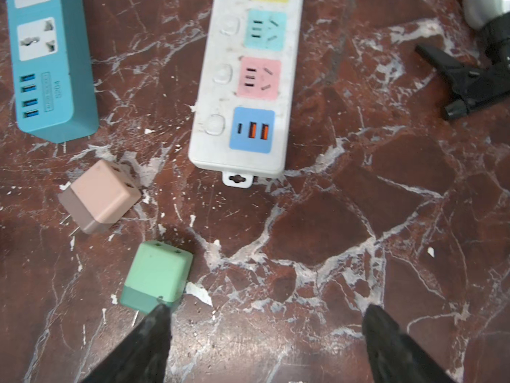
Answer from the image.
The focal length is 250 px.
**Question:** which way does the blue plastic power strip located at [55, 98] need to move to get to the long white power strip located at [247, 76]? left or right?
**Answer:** right

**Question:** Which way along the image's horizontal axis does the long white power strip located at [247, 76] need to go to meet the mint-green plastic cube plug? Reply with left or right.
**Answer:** left

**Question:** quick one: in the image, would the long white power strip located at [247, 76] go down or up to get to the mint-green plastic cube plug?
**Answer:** down

